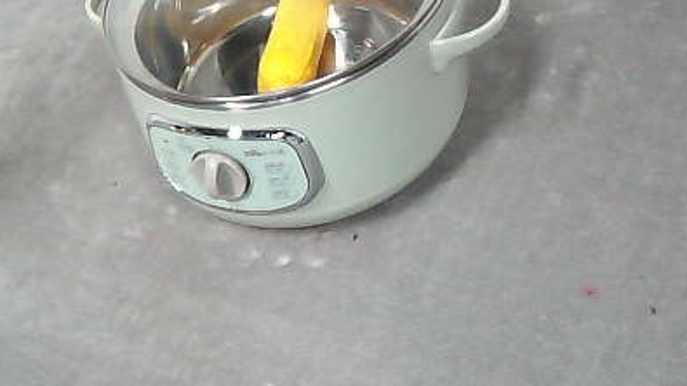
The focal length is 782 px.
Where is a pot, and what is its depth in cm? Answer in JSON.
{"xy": [297, 144], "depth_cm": 48.0}
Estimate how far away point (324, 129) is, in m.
0.47
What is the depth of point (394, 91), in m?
0.48
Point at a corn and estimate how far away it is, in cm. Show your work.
Position in the image: (297, 32)
Edge pixels: (270, 30), (324, 44)
Size in the image = sqrt((324 - 270)^2 + (44 - 30)^2) = 56 px
Real size: about 3.7 cm
Depth = focal length * real size / size in the image = 782 * 3.7 / 56 = 51.7 cm
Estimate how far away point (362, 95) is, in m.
0.47
